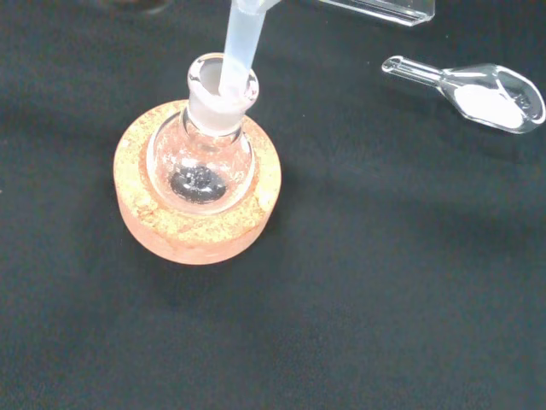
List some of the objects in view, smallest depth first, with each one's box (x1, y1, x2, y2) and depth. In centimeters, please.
1. round cork ring: [113, 100, 282, 265]; 22.9 cm
2. glass round-bottom flask: [147, 53, 258, 214]; 23.2 cm
3. glass weighing funnel: [382, 56, 546, 134]; 33.0 cm

